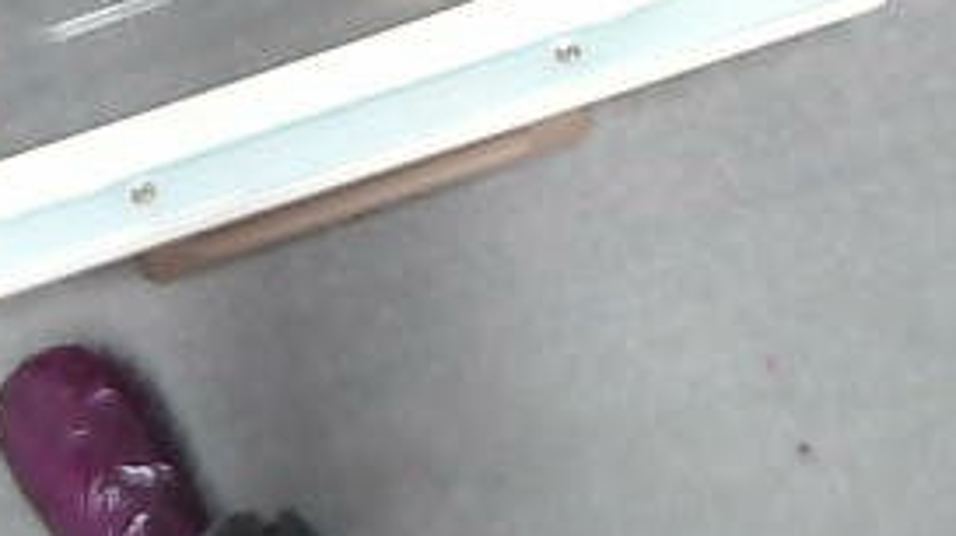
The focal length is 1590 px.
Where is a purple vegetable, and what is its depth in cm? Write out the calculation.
Position in the image: (82, 436)
Edges: (40, 512), (167, 431)
Apparent span = sqrt((167 - 40)^2 + (512 - 431)^2) = 151 px
Physical span ≈ 3.9 cm
Distance from the camera = focal length * physical span / apparent span = 1590 * 3.9 / 151 = 41.1 cm
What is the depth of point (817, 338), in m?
0.434
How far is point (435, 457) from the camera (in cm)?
43.8
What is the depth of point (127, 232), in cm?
42.7
